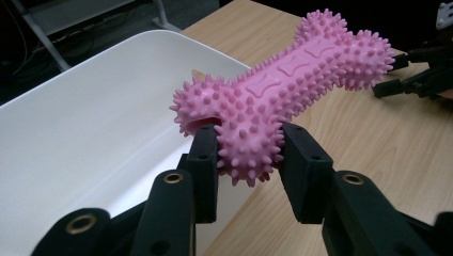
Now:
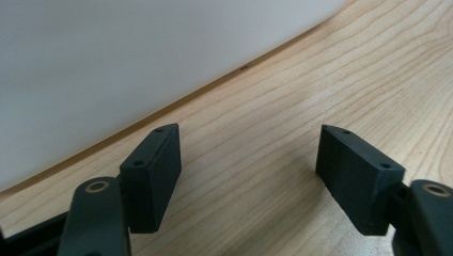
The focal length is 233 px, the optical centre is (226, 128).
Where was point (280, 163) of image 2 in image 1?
out of view
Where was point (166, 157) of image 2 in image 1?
on the gripper
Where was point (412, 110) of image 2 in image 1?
[303, 234]
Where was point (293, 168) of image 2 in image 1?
out of view
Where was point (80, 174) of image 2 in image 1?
out of view
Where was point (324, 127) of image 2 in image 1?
on the gripper
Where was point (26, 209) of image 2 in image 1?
out of view
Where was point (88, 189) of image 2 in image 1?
on the gripper
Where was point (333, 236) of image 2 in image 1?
out of view
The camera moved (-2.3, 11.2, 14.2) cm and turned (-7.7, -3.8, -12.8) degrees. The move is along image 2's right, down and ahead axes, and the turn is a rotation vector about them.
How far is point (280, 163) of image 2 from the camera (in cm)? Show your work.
In image 1: out of view, so can't triangulate
Estimated depth ~ 11.1 cm
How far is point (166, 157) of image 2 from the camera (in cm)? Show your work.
In image 1: it moves with the camera, so can't triangulate
Estimated depth ~ 7.8 cm
